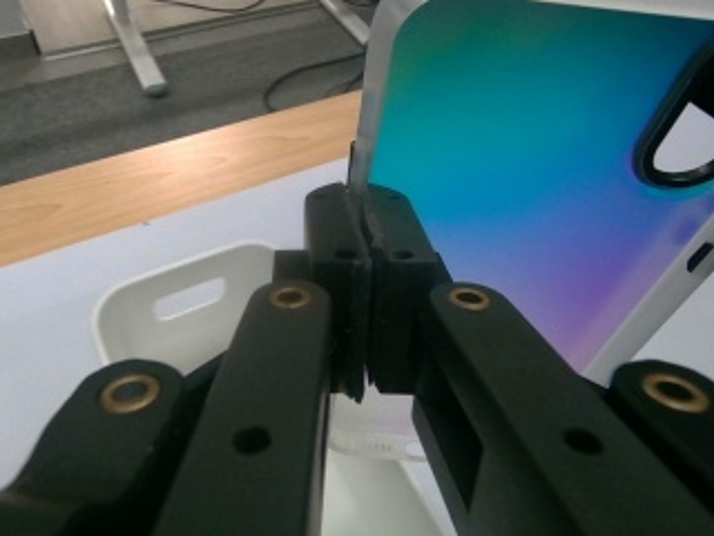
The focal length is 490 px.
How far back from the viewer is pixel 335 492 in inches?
10.61

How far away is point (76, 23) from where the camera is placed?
4.910 feet

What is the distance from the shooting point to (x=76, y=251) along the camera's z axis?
328 mm

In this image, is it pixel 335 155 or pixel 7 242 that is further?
pixel 335 155

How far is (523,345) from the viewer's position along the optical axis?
69 millimetres

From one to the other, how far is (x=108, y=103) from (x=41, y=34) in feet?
1.251

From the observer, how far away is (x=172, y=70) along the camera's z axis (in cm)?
147.0

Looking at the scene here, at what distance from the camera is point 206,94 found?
1.428 m

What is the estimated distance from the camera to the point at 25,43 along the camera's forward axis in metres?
1.338

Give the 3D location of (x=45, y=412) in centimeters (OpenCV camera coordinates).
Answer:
(-18.1, 8.4, 26.6)

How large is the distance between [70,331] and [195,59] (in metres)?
1.458

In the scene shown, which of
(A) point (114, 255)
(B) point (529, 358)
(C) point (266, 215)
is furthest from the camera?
(C) point (266, 215)

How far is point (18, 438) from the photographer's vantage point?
25.5 centimetres

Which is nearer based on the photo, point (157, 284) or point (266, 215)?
point (157, 284)

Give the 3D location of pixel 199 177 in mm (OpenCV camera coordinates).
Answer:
(-138, -79, 413)

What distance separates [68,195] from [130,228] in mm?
83

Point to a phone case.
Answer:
(516,168)

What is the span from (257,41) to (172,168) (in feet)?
4.670
